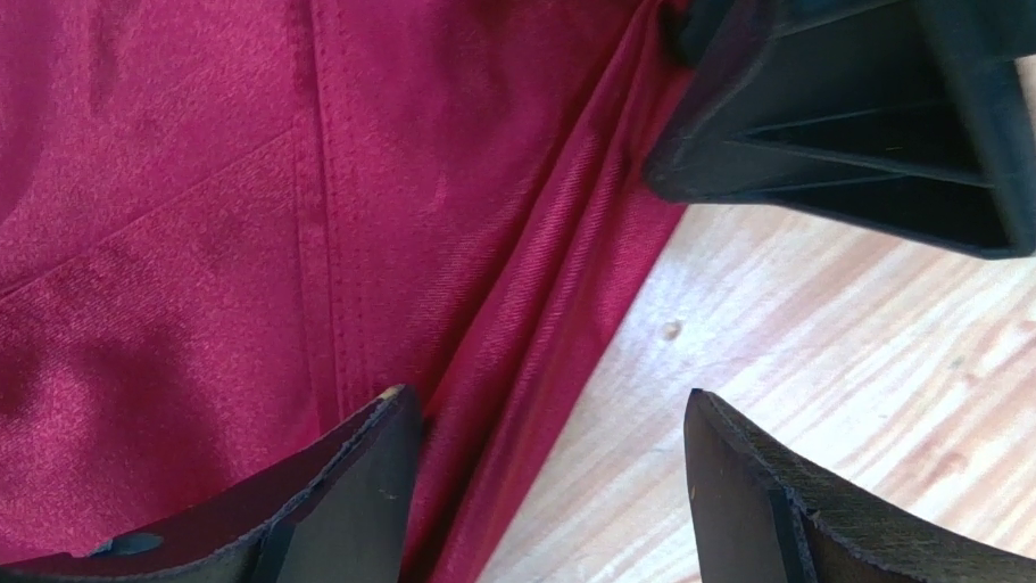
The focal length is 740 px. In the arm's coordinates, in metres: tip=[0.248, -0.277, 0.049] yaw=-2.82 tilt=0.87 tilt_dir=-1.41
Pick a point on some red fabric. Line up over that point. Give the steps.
Red fabric: pixel (233, 142)
Spot straight below the gripper: (525, 392)
Offset right in the picture ≈ -0.069 m
Offset up in the picture ≈ 0.058 m
Picture right, in the arm's axes = (cos(yaw), sin(yaw)) = (cos(-2.82), sin(-2.82)) = (-0.949, -0.316)
Picture up, in the arm's axes = (-sin(yaw), cos(yaw)) = (0.316, -0.949)
Move = offset right × picture right + offset up × picture up = -0.069 × (-0.949, -0.316) + 0.058 × (0.316, -0.949) = (0.084, -0.033) m
Target = tip + move = (0.248, -0.277) + (0.084, -0.033) = (0.332, -0.310) m
Distance to move = √(0.084² + (-0.033)²) = 0.090 m
Lined up before moving (within 0.02 m)? 0.090 ≥ 0.02, so no
